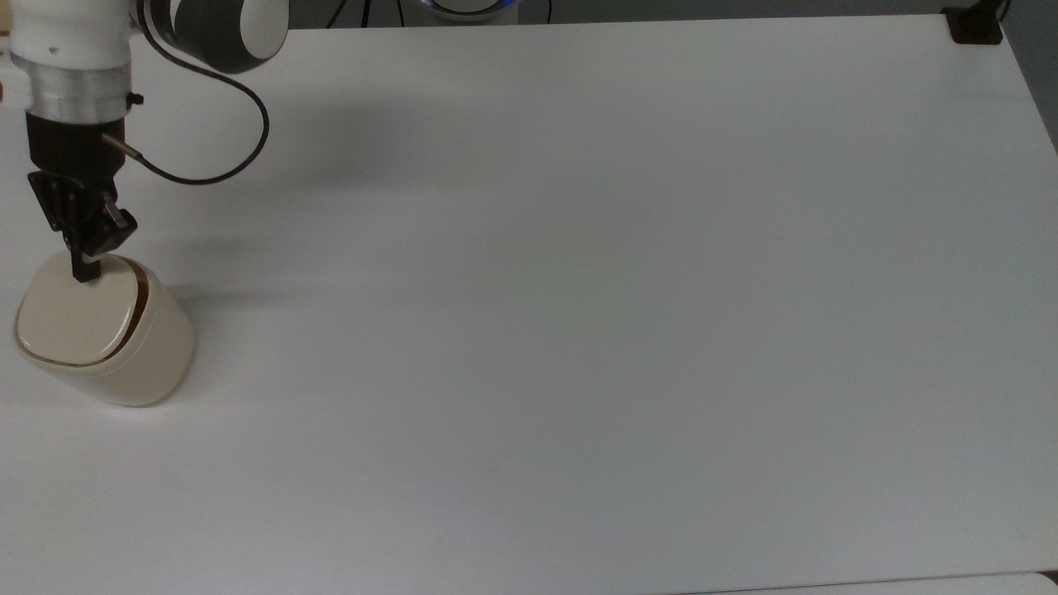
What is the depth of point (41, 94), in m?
0.588
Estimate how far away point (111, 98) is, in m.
0.615
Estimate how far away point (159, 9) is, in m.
0.610
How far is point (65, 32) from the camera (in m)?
0.567
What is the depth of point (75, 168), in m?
0.632
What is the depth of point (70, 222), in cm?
68.0
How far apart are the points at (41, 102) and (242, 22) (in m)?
0.171
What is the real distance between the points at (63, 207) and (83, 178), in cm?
6.2
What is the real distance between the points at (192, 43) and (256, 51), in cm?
5.2
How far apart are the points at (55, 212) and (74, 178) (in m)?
0.073
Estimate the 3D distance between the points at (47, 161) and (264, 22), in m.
0.220
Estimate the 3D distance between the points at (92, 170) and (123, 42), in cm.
11.4
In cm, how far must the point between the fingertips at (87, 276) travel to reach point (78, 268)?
2.1
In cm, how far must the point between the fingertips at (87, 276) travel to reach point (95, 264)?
2.6
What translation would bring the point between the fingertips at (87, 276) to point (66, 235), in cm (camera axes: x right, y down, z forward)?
0.0, -3.8, -3.2
